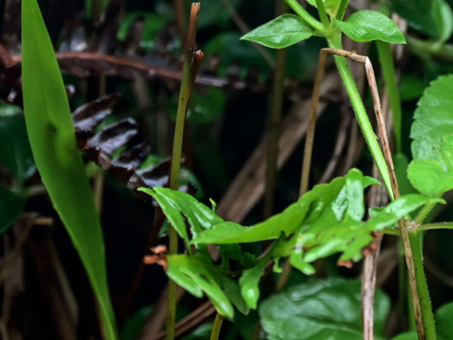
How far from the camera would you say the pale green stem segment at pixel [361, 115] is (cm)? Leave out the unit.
15.6
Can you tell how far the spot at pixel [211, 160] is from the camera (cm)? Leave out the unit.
24.9
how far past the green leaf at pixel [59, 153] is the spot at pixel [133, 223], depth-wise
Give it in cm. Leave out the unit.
8.1
